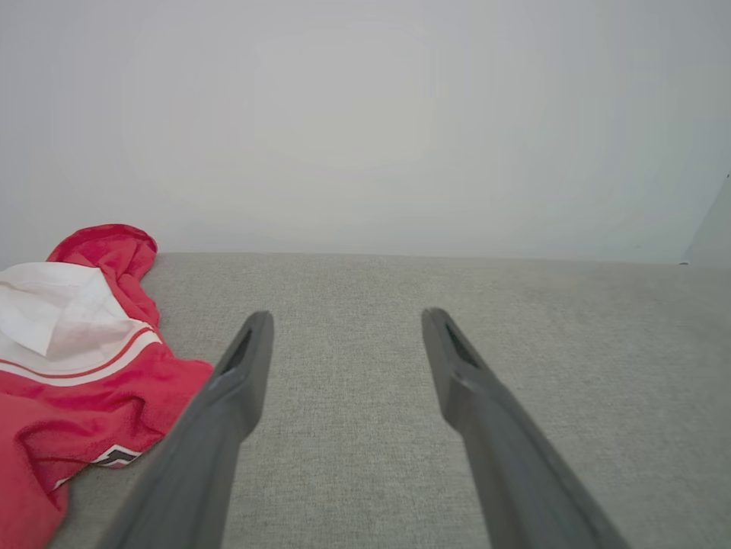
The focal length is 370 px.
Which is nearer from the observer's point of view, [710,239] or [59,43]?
[59,43]

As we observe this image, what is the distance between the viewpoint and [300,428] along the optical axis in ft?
0.783

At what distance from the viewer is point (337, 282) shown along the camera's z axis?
0.390 m

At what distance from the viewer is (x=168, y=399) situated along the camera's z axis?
8.31 inches

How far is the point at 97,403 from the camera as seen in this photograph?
20.7 centimetres

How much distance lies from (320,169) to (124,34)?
0.289 m

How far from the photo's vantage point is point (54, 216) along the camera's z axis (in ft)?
1.782

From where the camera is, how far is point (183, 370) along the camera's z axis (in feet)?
0.718

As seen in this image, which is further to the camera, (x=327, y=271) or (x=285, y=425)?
(x=327, y=271)

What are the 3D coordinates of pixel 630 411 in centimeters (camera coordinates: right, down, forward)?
(18.3, 9.4, 26.5)

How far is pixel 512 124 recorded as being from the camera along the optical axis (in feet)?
1.770

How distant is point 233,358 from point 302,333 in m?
0.230

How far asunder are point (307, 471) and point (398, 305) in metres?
0.176

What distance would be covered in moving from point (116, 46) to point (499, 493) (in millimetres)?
583

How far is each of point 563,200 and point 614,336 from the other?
1.142ft

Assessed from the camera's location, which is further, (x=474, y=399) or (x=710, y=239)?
(x=710, y=239)

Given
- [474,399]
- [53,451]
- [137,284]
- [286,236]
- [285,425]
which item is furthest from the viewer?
[286,236]

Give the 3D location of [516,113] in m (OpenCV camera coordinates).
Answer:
(0.212, -0.227, 0.531)

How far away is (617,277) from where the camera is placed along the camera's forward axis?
431mm

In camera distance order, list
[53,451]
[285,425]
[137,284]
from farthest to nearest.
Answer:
[137,284], [285,425], [53,451]

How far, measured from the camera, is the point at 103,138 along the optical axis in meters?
0.492

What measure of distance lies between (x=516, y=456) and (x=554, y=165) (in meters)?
0.614

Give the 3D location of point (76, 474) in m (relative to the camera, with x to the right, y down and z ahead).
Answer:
(-0.164, 0.114, 0.205)
